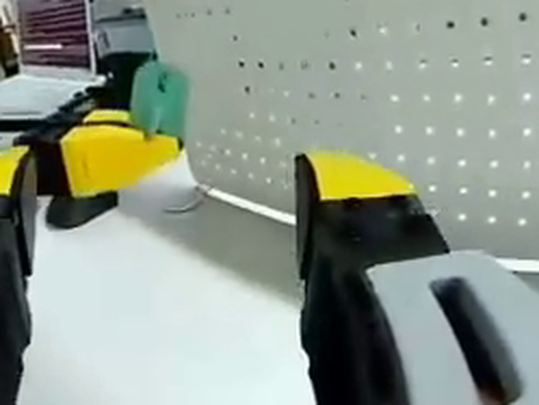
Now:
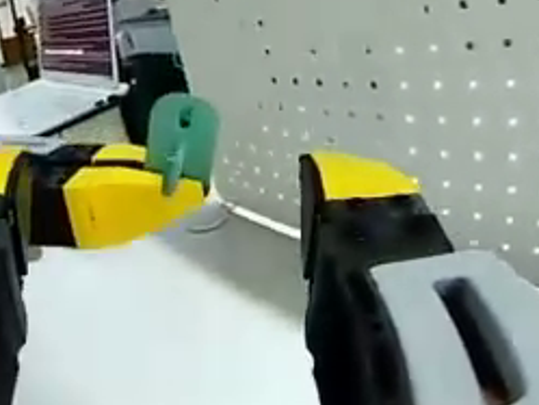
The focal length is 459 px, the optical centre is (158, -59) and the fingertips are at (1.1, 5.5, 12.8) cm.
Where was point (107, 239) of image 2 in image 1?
[97, 187]
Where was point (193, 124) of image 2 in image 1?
[168, 89]
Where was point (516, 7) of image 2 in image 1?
out of view
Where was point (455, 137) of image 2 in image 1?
[437, 114]
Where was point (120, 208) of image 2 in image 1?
[108, 158]
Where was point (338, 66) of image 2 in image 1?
[315, 49]
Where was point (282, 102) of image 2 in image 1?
[266, 88]
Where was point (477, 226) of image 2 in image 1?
[462, 200]
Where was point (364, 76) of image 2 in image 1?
[343, 59]
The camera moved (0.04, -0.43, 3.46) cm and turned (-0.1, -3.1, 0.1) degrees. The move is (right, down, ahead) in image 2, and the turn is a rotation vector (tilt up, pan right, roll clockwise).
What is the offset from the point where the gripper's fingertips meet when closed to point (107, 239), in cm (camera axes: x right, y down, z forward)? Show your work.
Match in image 1: (97, 187)
Lens distortion: too large to triangulate
Estimated depth ~ 13.4 cm
Right of the camera ~ -1.8 cm
Down from the camera ~ 10.3 cm
From the fingertips = (right, down, depth) - fingertips = (-1.8, 10.3, 13.4) - (1.1, 5.5, 12.8) = (-2.9, 4.8, 0.6) cm
If I closed now, would that point be between the fingertips? no
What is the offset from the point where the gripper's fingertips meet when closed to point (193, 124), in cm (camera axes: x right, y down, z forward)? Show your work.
Match in image 1: (168, 89)
Lens distortion: too large to triangulate
Estimated depth ~ 15.4 cm
Right of the camera ~ 1.2 cm
Down from the camera ~ 6.5 cm
From the fingertips = (right, down, depth) - fingertips = (1.2, 6.5, 15.4) - (1.1, 5.5, 12.8) = (0.1, 1.0, 2.6) cm
If I closed now, would that point be between the fingertips? no
